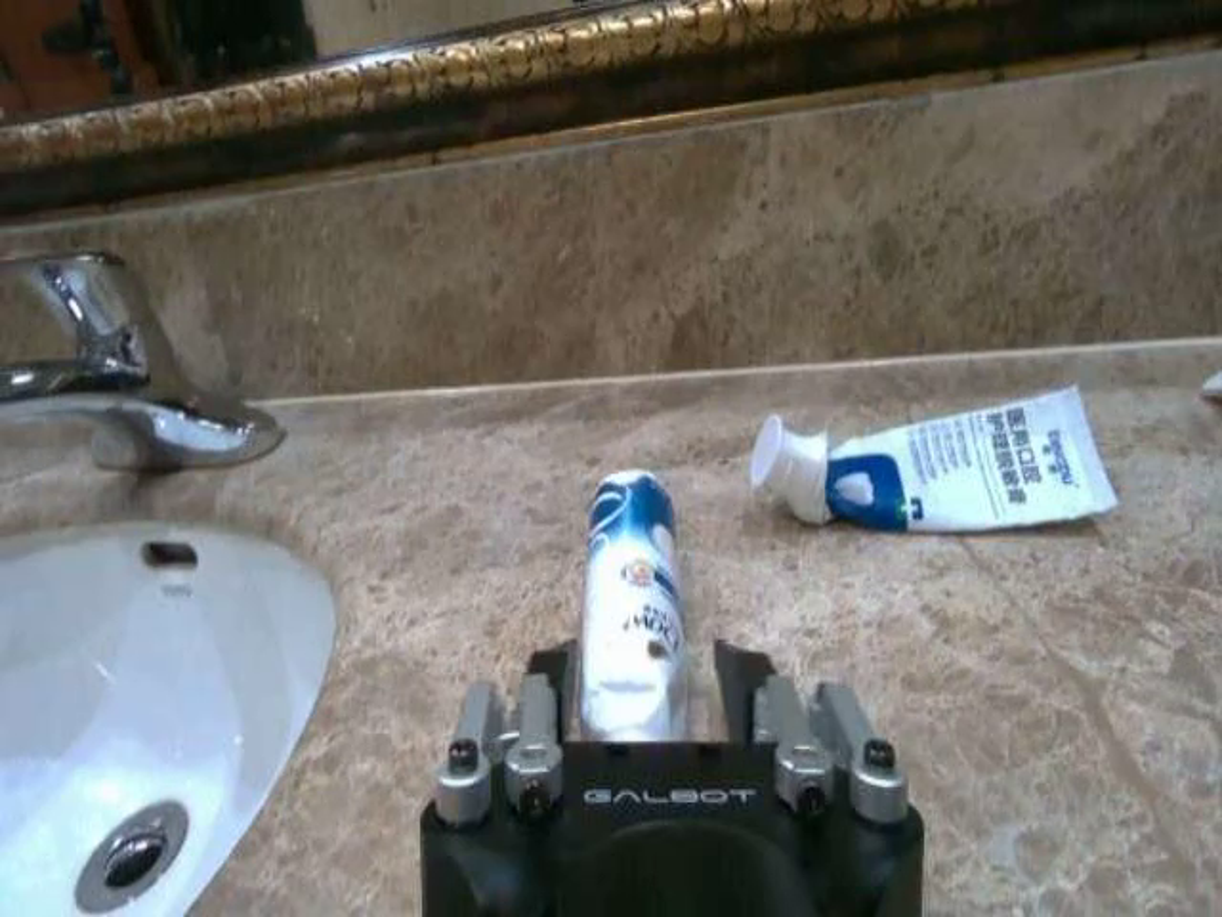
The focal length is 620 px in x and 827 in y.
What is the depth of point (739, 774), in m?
0.131
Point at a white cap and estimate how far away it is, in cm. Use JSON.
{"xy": [800, 476], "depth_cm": 28.5}
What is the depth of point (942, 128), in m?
0.362
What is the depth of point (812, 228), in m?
0.394
